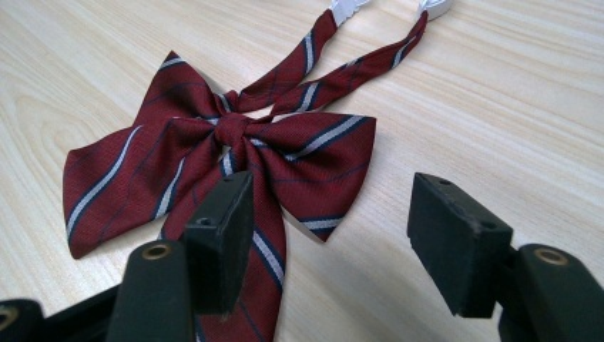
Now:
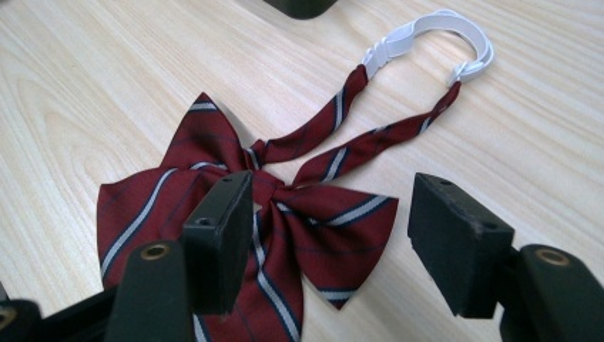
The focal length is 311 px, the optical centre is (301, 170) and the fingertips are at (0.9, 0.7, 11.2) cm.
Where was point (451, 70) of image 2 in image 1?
[417, 8]
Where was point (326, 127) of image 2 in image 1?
[298, 69]
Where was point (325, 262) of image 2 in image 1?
[305, 192]
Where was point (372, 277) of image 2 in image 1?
[358, 202]
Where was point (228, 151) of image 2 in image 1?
[199, 100]
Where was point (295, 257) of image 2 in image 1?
[273, 189]
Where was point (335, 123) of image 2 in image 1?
[306, 65]
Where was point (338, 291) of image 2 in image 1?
[321, 220]
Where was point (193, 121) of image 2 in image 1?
[163, 78]
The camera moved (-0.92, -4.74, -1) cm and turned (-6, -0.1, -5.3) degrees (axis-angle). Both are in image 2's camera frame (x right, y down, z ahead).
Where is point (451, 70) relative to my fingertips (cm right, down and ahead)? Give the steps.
Match in image 1: (417, 8)
Lens distortion: small
With the camera's turn undone = (417, 8) rotated by (6, 0.1, 5.3) degrees = (442, -24)
Disparity in y = -24 - 70 = -94 px
Pixels from centre = -24 - 170 = -194 px
Depth = (focal length × move down - pixels from centre × move ahead) / disparity = (311 × (-4.74) - (-194) × (-1)) / (-94) = (-1474.14 - 194) / (-94) = -1668.14 / (-94) = 17.7 cm
Right of the camera = (x - centre x) × depth / focal length = (451 - 301) × 17.7 / 311 = 8.5 cm
Down from the camera = (y - centre y) × depth / focal length = (70 - 170) × 17.7 / 311 = -5.7 cm
From the fingertips = (right, down, depth) - fingertips = (8.5, -5.7, 17.7) - (0.9, 0.7, 11.2) = (7.6, -6.4, 6.5) cm
Between the fingers? no
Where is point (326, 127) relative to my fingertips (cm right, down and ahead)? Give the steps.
Match in image 1: (298, 69)
Lens distortion: small
With the camera's turn undone = (298, 69) rotated by (6, 0.1, 5.3) degrees = (310, 32)
Disparity in y = 32 - 127 = -95 px
Pixels from centre = 32 - 170 = -138 px
Depth = (focal length × move down - pixels from centre × move ahead) / disparity = (311 × (-4.74) - (-138) × (-1)) / (-95) = (-1474.14 - 138) / (-95) = -1612.14 / (-95) = 17.0 cm
Right of the camera = (x - centre x) × depth / focal length = (326 - 301) × 17.0 / 311 = 1.4 cm
Down from the camera = (y - centre y) × depth / focal length = (127 - 170) × 17.0 / 311 = -2.4 cm
From the fingertips = (right, down, depth) - fingertips = (1.4, -2.4, 17.0) - (0.9, 0.7, 11.2) = (0.5, -3.1, 5.8) cm
Between the fingers? no
